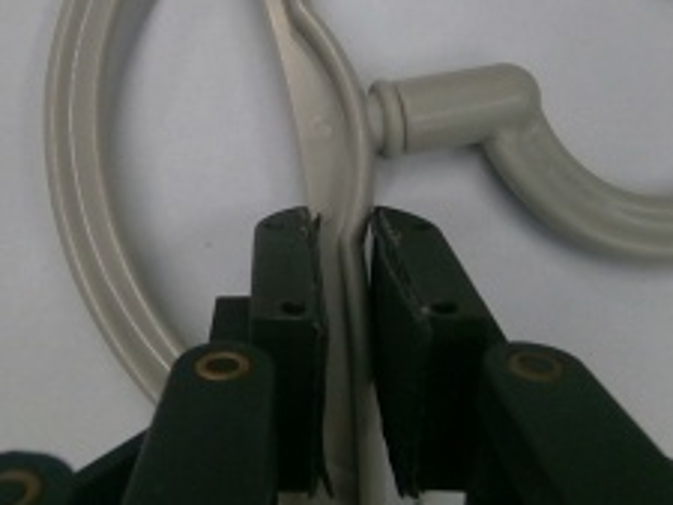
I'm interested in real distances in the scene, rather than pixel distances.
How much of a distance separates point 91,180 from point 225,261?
2.6cm

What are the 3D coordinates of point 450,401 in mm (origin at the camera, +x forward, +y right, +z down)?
(72, 12, 16)

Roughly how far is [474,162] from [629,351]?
0.04 m

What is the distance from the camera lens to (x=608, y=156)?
11.7cm

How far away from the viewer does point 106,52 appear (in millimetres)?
105

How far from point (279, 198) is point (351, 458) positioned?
0.144ft

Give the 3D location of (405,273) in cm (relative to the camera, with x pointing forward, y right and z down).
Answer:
(7.9, 0.8, 0.2)

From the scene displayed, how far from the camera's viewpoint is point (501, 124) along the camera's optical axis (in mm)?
108

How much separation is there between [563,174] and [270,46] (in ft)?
0.18

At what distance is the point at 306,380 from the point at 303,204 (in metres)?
0.05

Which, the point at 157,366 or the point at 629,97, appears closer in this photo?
the point at 157,366

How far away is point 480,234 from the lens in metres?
0.11

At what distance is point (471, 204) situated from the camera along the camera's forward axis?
0.11 meters

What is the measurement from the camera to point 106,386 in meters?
0.10

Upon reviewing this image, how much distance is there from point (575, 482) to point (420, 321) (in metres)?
0.02

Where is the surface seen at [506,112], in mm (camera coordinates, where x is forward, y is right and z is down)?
(108, 27, -23)

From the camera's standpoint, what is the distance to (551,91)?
0.12 metres

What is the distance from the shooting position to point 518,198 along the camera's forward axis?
114 millimetres

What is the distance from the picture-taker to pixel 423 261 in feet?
0.27
